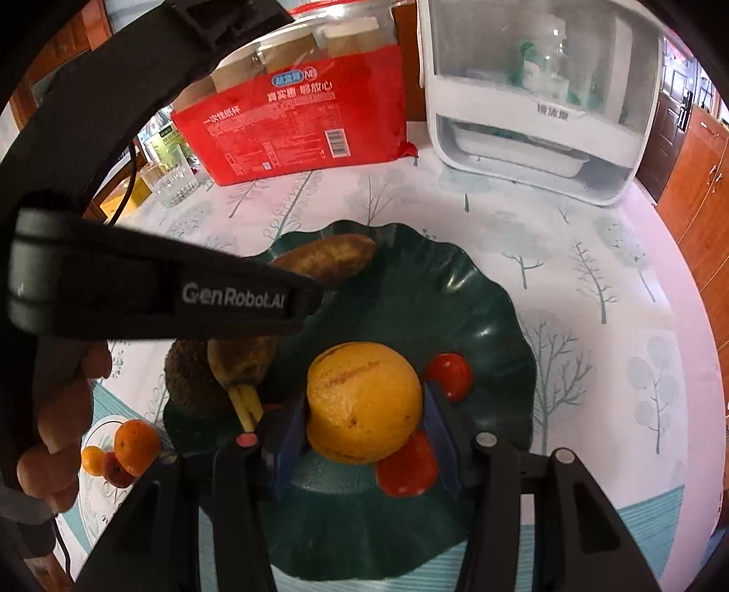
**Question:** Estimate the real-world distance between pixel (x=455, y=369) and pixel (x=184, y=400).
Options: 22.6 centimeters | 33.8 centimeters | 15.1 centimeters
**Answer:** 15.1 centimeters

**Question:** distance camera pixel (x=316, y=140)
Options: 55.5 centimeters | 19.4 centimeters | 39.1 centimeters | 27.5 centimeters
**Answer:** 27.5 centimeters

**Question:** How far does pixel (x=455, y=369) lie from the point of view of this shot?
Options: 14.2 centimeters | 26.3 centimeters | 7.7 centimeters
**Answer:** 14.2 centimeters

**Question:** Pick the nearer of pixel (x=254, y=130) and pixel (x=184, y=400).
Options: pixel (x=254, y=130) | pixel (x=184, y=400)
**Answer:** pixel (x=184, y=400)

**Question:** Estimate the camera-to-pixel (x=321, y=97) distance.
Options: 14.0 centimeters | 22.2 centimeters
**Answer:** 22.2 centimeters

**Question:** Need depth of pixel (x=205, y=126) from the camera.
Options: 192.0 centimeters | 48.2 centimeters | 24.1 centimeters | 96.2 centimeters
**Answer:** 24.1 centimeters

